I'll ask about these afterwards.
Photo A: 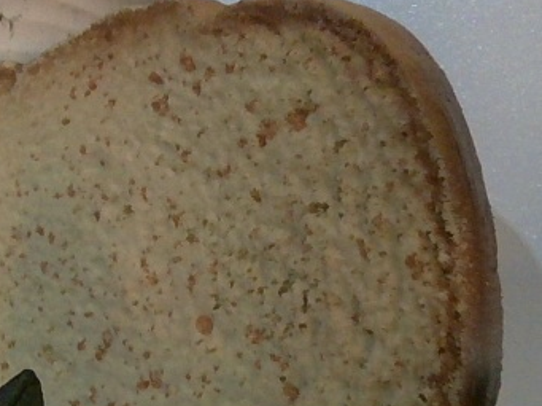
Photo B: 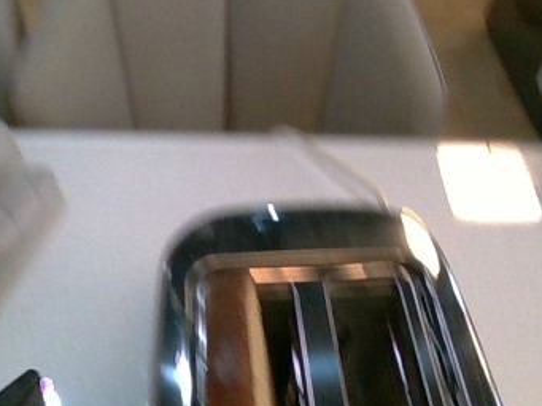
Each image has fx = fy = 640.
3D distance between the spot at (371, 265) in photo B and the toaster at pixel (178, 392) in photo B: 4.7 inches
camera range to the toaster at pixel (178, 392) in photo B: 10.9 inches
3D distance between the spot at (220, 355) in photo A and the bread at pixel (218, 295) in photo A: 0.4 inches
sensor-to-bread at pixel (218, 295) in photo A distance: 4.4 inches
